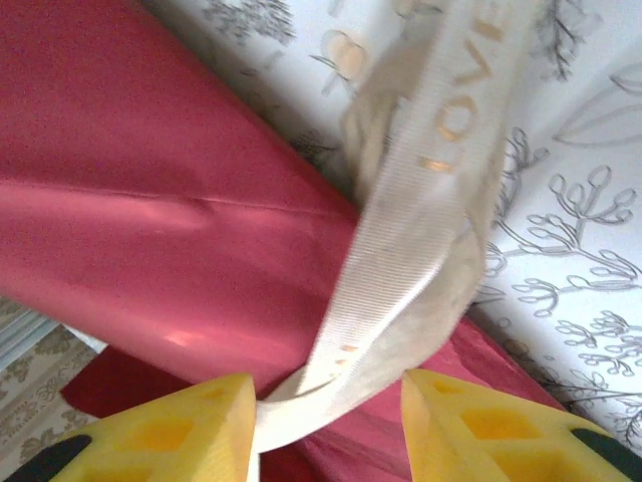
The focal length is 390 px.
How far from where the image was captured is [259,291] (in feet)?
0.444

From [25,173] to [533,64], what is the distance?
5.99 inches

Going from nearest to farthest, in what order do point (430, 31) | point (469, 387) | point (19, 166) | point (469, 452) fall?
point (469, 452) < point (469, 387) < point (430, 31) < point (19, 166)

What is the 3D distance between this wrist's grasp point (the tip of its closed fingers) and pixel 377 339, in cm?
2.2

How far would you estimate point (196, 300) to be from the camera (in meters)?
0.135

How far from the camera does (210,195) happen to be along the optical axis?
128mm

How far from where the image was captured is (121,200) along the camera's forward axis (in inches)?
5.07

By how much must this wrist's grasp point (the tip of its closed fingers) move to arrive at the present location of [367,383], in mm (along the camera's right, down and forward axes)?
(13, 9, 30)

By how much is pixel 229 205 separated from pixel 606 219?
4.36 inches

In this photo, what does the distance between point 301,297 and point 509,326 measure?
81 mm

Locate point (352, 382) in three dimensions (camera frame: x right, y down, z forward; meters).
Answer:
(0.009, 0.044, 0.121)

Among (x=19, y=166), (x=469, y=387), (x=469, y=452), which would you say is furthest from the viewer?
(x=19, y=166)

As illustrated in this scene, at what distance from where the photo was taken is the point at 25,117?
0.125 meters

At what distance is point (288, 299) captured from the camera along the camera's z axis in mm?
136

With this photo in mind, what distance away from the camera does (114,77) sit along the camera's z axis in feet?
0.400

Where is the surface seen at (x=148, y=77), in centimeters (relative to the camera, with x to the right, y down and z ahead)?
(-5.5, -5.1, 12.2)

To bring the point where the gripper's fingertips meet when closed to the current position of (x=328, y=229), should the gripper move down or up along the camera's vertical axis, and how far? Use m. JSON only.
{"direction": "up", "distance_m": 0.039}

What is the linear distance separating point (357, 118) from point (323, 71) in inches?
0.71

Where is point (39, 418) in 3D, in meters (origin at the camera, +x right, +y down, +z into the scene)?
(-0.488, 0.305, 0.665)

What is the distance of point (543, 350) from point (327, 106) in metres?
0.121

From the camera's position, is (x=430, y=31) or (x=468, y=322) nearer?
(x=430, y=31)

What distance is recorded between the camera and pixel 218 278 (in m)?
0.134

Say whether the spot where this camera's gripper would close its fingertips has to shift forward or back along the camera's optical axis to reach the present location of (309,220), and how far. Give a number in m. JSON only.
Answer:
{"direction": "forward", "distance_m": 0.035}

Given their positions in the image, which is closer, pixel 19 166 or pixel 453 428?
pixel 453 428

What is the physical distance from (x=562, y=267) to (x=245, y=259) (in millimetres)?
103

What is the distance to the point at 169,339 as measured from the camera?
142 millimetres
